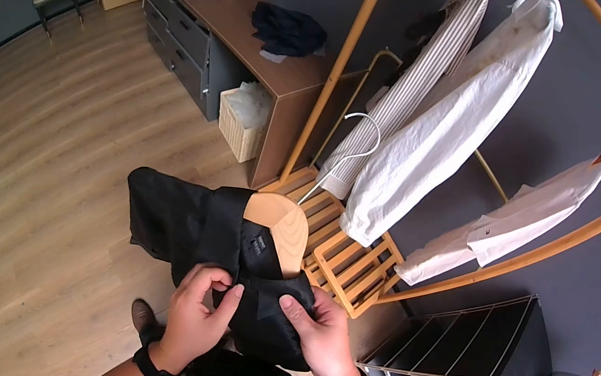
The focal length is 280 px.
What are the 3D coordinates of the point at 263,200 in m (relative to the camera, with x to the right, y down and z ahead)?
(-0.044, 0.014, 0.335)

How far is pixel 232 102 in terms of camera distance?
1324 mm

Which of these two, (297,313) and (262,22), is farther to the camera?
(262,22)

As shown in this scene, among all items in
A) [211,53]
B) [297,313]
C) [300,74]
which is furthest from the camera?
[211,53]

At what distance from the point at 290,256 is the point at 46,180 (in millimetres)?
1603

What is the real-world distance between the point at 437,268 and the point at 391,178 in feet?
1.070

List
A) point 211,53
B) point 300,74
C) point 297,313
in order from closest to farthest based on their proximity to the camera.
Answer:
point 297,313 → point 300,74 → point 211,53

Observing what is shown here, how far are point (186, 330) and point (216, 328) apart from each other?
38 mm

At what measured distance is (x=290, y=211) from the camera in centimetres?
33.5

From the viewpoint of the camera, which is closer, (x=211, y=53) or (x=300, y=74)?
(x=300, y=74)

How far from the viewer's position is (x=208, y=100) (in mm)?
1395

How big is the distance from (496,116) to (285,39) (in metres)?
0.848

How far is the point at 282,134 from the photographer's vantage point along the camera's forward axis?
1167 mm

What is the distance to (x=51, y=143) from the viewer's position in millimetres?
1196

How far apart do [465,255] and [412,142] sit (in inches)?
13.50

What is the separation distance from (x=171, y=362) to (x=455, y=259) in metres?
0.674

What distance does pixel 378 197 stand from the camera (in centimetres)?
63.5

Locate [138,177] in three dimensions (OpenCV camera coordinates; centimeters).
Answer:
(-22.2, -1.8, 34.8)

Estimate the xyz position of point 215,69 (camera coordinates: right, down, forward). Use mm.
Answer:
(-389, -583, 1255)

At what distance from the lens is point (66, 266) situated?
3.226 feet

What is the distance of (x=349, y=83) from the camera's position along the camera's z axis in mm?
1106

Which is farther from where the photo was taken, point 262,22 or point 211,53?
point 211,53

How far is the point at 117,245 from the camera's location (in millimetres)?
1125
